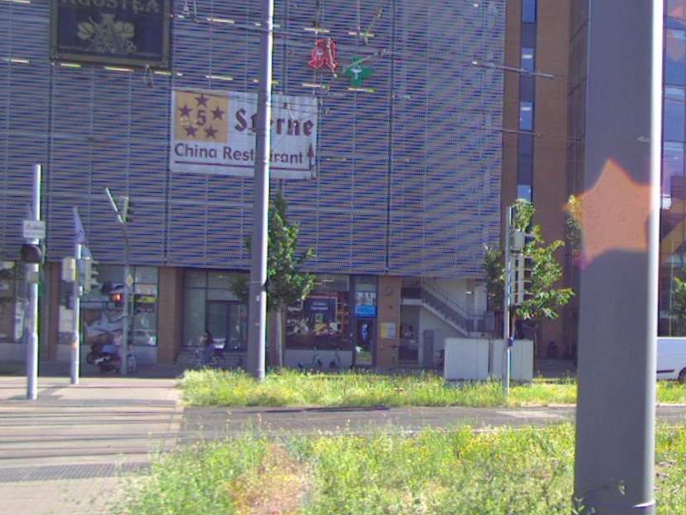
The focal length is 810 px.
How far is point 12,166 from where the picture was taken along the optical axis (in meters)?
41.7

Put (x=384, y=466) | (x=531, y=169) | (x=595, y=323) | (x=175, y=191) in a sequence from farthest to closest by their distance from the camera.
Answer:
(x=531, y=169) > (x=175, y=191) > (x=384, y=466) > (x=595, y=323)

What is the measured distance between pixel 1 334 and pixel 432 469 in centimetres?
3750

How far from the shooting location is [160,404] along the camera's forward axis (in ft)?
51.3

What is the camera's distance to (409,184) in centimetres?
4198

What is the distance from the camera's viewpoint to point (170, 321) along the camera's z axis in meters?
41.8

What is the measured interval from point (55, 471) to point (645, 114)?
602 centimetres

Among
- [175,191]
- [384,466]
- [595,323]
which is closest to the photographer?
[595,323]

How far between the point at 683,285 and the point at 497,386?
21.1 m

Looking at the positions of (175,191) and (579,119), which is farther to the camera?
(175,191)

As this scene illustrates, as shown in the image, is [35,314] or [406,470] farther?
[35,314]

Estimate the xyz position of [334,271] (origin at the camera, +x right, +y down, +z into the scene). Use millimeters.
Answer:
(-282, 720, 42225)

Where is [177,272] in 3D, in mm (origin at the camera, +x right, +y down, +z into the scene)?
(-8173, 790, 43272)

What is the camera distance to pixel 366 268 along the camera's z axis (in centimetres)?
4223

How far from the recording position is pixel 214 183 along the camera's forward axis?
41.7 metres

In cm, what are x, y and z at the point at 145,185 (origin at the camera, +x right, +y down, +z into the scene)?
(-927, -322, 4176)

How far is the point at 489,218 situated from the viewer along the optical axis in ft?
157

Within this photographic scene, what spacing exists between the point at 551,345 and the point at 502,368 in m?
29.5

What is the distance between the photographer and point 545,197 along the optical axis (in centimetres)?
4808

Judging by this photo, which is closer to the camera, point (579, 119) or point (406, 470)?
point (579, 119)

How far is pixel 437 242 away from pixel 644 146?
123ft

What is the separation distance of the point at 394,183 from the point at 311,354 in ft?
30.7

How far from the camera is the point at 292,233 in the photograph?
113ft
